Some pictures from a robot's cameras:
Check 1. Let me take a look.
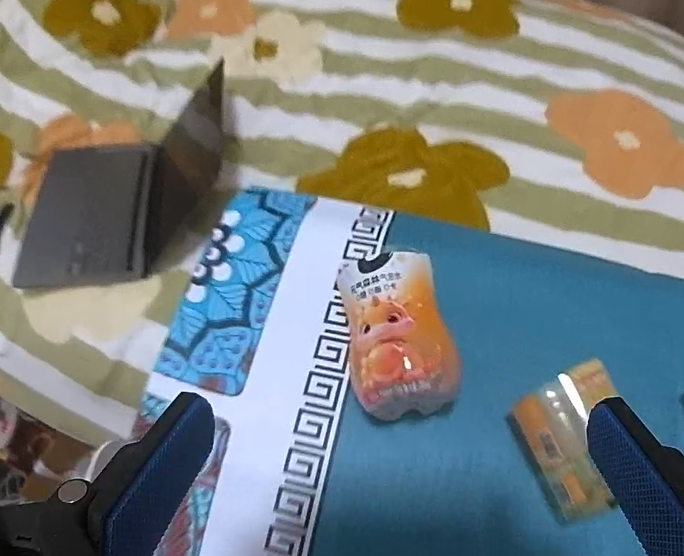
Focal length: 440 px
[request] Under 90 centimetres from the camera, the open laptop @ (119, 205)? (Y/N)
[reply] Y
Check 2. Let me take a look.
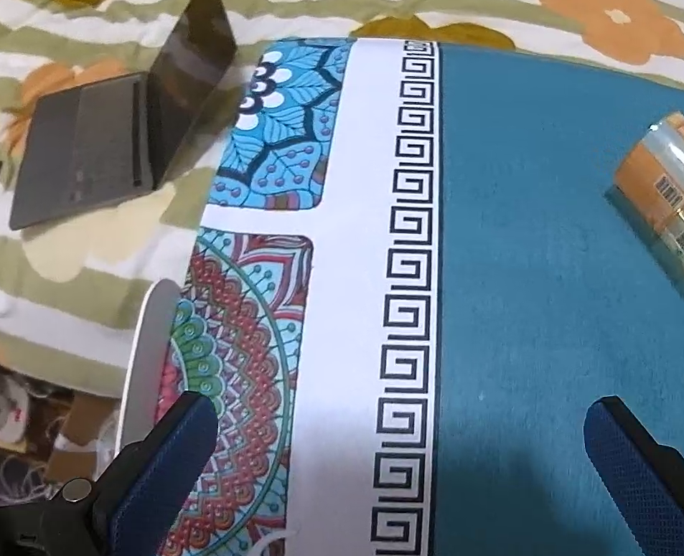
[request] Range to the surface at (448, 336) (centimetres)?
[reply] 20.1
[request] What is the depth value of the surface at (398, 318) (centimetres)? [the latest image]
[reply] 20.8
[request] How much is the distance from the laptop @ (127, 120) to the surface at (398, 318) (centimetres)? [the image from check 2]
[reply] 55.8
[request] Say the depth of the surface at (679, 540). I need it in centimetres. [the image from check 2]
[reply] 5.1
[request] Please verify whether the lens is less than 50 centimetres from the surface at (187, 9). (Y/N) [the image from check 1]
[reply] N
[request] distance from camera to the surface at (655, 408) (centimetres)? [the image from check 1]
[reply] 23.7
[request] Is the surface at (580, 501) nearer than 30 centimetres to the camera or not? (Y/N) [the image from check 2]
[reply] Y
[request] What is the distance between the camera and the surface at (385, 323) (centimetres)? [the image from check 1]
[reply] 22.6
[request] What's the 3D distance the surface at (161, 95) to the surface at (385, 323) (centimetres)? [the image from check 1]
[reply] 72.0
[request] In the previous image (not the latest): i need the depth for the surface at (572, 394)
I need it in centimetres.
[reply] 19.6
